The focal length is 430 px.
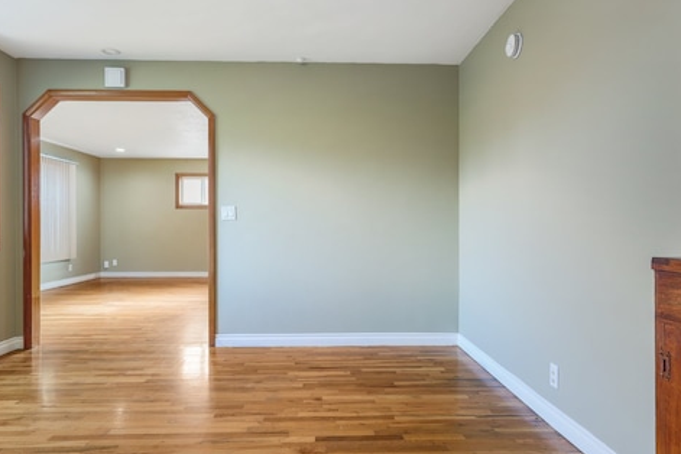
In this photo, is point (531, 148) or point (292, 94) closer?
point (531, 148)

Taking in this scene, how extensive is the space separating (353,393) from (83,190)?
289 inches

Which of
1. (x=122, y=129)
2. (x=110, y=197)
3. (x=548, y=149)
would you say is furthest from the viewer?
(x=110, y=197)

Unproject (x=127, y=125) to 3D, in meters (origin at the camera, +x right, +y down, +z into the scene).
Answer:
(-2.82, -1.35, 5.63)

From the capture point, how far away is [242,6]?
2616mm

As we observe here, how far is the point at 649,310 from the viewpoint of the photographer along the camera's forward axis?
151cm

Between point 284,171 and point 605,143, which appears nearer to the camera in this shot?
point 605,143

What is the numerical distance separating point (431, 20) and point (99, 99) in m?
2.73

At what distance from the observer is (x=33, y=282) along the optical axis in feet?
11.6

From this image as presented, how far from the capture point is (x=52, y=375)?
9.42 ft

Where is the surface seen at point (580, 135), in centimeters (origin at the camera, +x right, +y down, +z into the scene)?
(107, -41, 191)

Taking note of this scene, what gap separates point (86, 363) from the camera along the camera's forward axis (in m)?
3.12

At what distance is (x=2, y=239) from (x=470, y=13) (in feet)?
12.6

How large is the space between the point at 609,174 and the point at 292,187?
2.37 meters

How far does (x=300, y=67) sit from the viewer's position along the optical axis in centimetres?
356

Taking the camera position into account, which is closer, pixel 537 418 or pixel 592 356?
pixel 592 356

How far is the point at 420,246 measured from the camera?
142 inches

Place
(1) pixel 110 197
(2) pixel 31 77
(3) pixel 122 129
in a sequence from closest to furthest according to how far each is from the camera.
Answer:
(2) pixel 31 77
(3) pixel 122 129
(1) pixel 110 197

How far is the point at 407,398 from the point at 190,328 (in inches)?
100

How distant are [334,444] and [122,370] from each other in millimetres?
1814

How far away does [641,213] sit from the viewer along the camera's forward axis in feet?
5.09

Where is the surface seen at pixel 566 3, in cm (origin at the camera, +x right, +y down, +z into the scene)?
(107, -106, 203)

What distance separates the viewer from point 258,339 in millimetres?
3546
